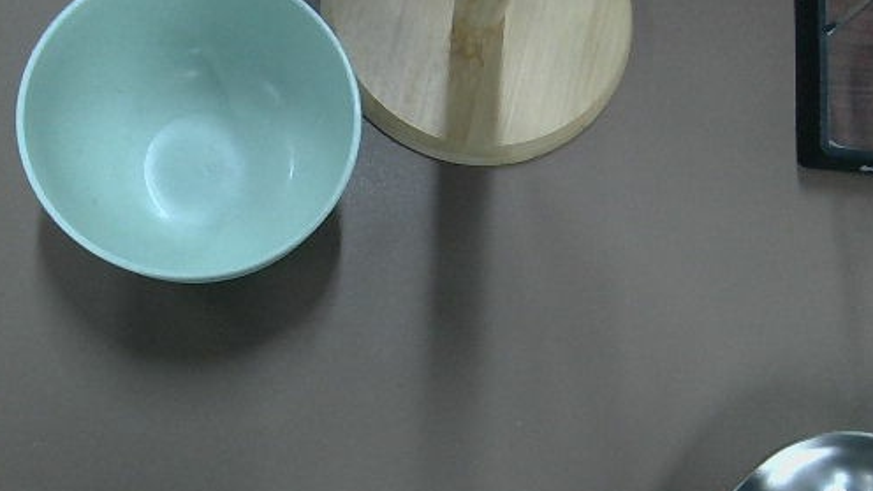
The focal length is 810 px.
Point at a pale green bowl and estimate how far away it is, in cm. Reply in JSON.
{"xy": [190, 115], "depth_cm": 36.8}
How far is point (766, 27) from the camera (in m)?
0.406
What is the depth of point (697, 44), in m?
0.402
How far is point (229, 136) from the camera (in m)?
0.368
